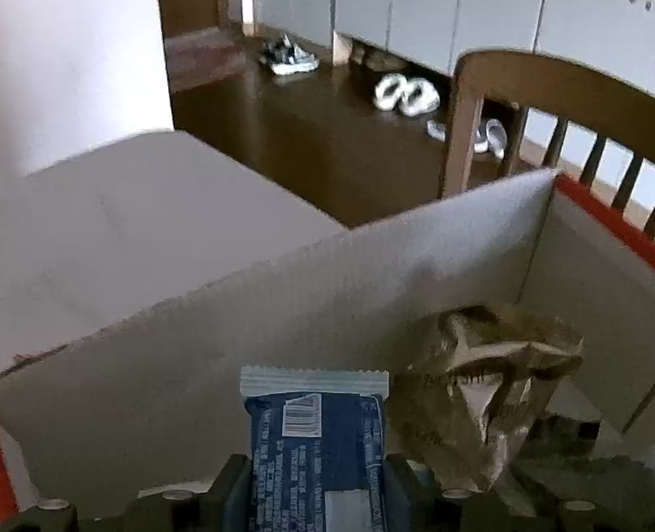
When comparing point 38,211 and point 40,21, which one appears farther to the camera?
point 40,21

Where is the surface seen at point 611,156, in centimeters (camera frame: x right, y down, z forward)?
(93.5, -38.3, 166.9)

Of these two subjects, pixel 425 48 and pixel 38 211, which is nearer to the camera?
pixel 38 211

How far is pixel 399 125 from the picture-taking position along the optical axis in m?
2.16

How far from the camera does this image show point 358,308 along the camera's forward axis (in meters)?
0.24

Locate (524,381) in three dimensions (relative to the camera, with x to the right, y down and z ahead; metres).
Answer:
(0.084, 0.048, 0.226)

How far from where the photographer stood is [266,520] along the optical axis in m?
0.13

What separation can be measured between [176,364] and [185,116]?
2148mm

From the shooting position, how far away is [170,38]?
2.80 m

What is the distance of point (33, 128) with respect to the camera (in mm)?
1036

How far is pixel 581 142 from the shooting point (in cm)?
173.1

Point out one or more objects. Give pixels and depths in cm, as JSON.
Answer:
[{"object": "blue packet", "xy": [312, 480], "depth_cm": 14.4}, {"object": "box", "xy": [396, 283], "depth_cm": 24.7}]

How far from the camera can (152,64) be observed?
115.6 centimetres

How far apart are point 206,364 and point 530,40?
1.87 m

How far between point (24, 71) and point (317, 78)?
1685mm

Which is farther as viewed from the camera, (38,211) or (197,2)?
(197,2)

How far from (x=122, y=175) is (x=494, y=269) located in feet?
1.03

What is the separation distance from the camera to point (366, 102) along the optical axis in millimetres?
2308
